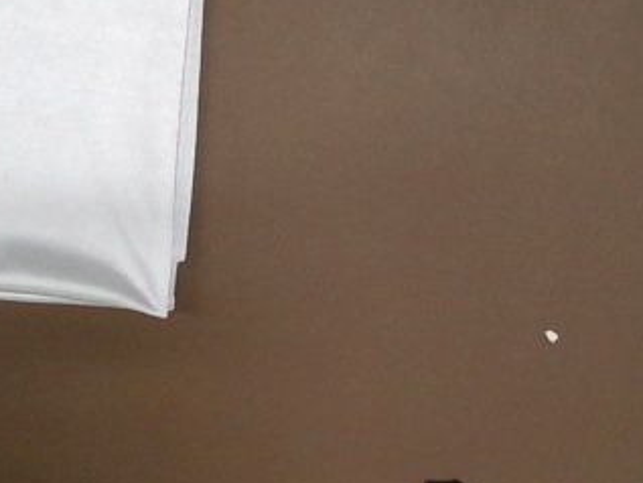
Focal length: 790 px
does pixel 177,323 sit further than 140 cm away from the lens
(Y/N)
Answer: N
I'd like the distance from the camera to pixel 311,179.
Answer: 57.9 cm
Depth estimate for pixel 564,67, please.
Answer: 58.4 cm
